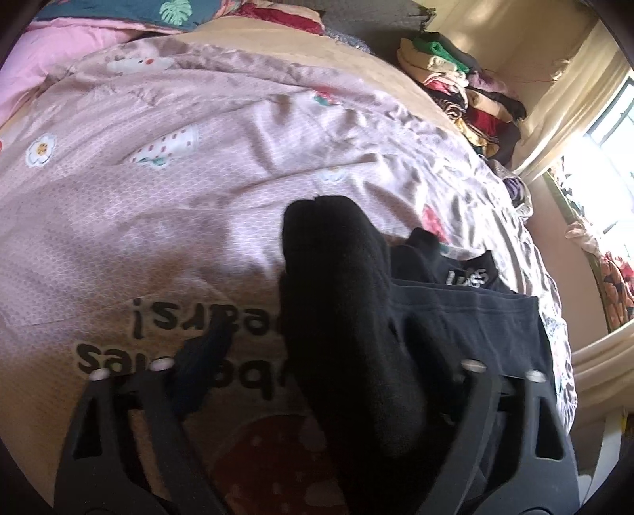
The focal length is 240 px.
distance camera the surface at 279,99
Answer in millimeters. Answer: 254 millimeters
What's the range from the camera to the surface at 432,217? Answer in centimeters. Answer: 26.9 centimeters
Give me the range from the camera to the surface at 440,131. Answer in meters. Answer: 0.447 meters
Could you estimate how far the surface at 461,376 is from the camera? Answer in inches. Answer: 2.6 inches
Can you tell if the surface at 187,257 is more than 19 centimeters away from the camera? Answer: No
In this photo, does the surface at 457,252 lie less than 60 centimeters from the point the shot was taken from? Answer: Yes
